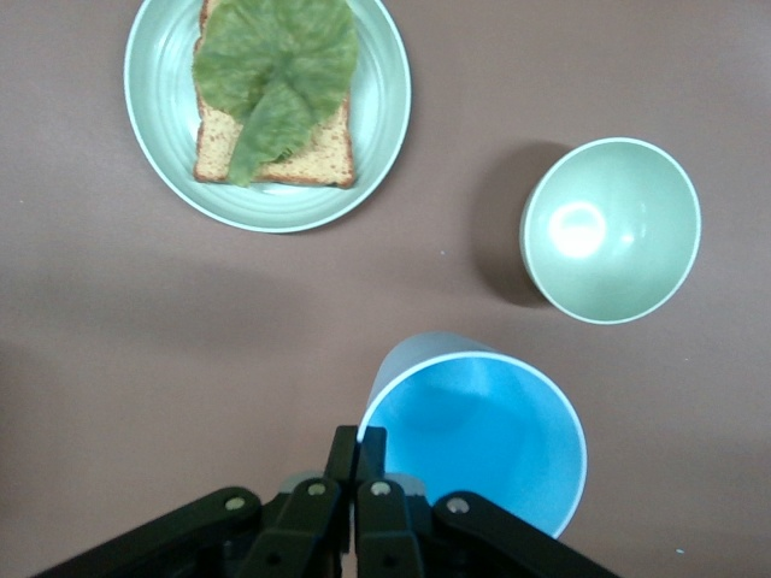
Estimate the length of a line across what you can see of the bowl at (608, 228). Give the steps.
Physical size ≈ 13.2 cm
Edges: (546, 297), (679, 164)
Apparent size = √((679 − 546)² + (297 − 164)²) = 188 px
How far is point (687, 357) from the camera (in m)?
0.42
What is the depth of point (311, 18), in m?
0.32
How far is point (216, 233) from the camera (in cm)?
36.4
